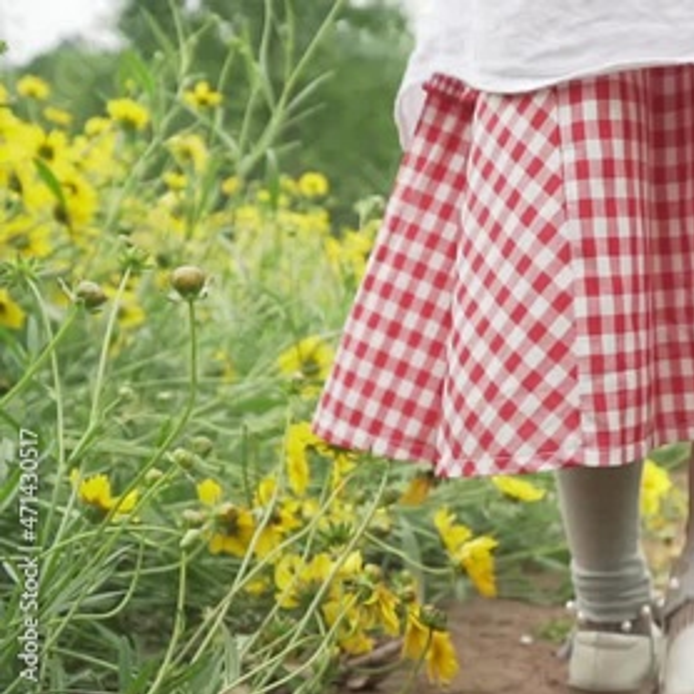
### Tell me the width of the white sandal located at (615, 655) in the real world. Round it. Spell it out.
seven centimetres

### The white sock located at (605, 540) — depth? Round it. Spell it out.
one hundred ninety-eight centimetres

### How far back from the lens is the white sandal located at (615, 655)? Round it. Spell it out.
one hundred ninety-nine centimetres

